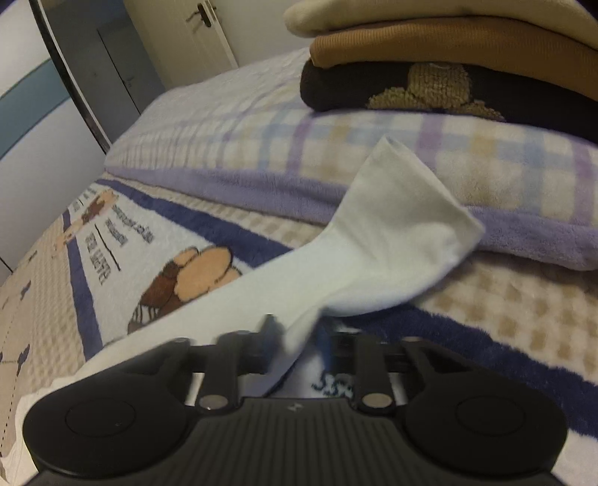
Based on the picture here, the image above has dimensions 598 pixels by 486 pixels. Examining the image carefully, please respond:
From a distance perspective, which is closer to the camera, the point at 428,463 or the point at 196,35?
the point at 428,463

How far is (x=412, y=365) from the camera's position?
73 mm

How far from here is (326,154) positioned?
191mm

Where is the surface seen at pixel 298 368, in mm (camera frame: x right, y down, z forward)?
(2, 60, 137)

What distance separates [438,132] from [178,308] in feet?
0.722

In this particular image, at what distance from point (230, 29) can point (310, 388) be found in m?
1.849

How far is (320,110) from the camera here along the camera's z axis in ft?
0.666

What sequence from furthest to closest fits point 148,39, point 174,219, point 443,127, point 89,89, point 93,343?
point 89,89
point 148,39
point 174,219
point 93,343
point 443,127

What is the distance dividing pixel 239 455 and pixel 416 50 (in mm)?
197

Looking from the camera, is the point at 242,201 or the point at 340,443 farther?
the point at 242,201

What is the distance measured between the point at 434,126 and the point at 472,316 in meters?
0.117

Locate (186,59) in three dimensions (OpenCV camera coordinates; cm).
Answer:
(-76.6, -138.0, 150.9)

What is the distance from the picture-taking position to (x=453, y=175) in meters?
0.135

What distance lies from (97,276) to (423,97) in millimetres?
420

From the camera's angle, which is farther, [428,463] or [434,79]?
[434,79]

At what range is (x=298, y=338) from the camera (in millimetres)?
128

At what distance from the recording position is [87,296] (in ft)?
0.966

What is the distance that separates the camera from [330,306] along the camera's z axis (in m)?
0.132

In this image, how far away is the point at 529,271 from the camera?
0.424 feet

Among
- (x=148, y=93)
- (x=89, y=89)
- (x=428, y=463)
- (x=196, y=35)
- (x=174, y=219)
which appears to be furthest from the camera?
(x=148, y=93)

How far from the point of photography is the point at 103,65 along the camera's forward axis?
207.8 centimetres

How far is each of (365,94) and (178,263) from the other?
22.0 cm

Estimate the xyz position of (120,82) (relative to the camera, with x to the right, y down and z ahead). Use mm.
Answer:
(-2057, -2024, 2336)
